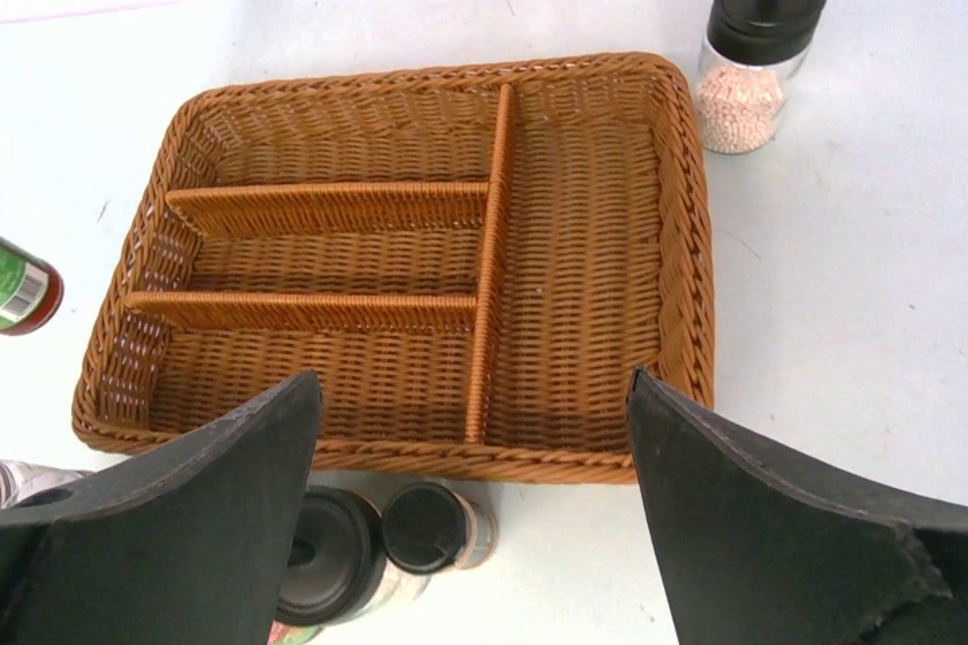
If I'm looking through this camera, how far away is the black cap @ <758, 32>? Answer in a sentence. The estimated depth of the black cap @ <758, 32> from the camera is 34.0 centimetres.
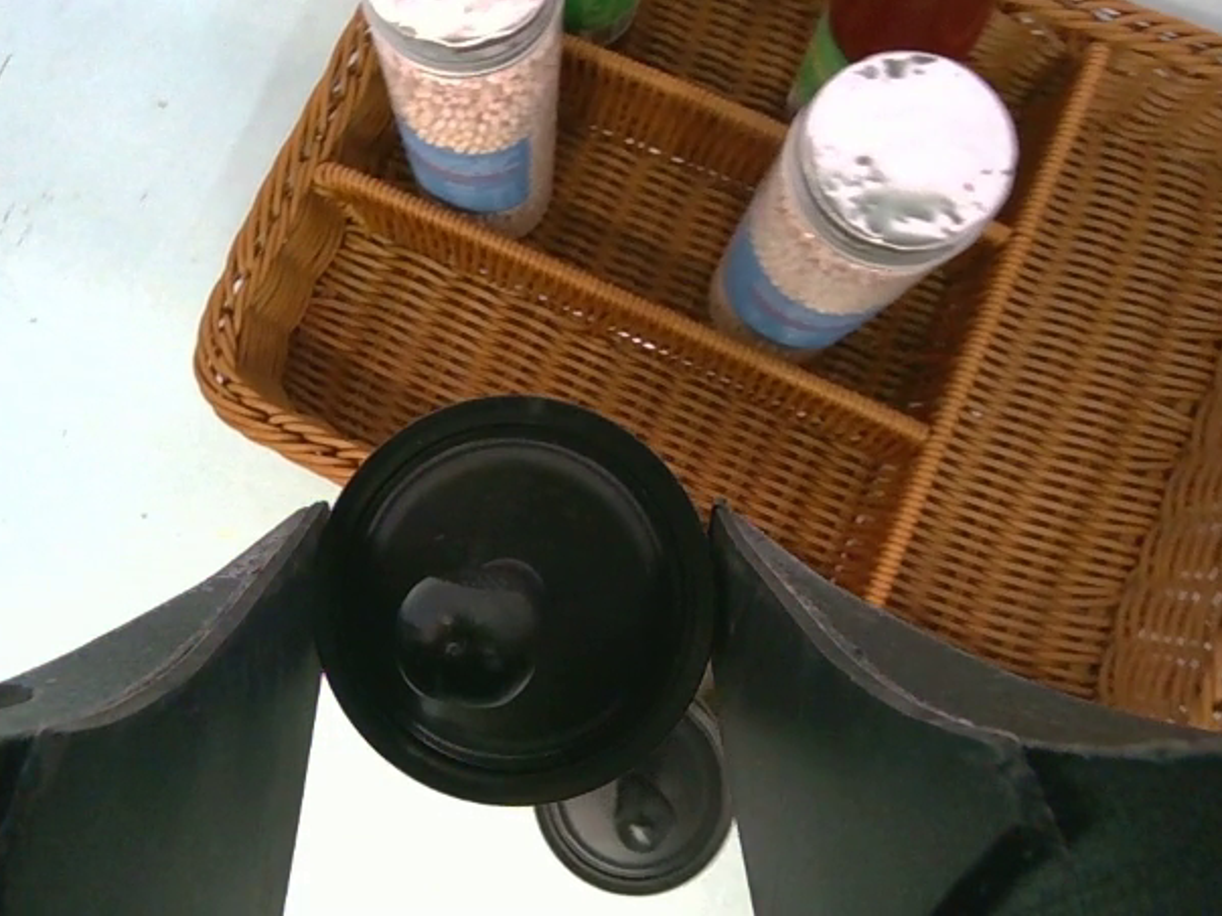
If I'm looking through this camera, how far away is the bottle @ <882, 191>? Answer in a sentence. The estimated depth of the bottle @ <882, 191> from the camera is 23.1 centimetres.
